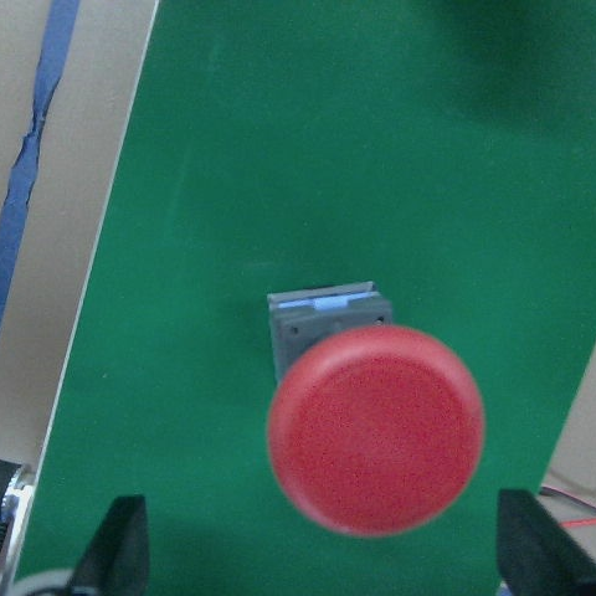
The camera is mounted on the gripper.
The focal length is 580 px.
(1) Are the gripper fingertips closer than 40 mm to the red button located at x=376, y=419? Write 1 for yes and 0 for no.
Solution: 0
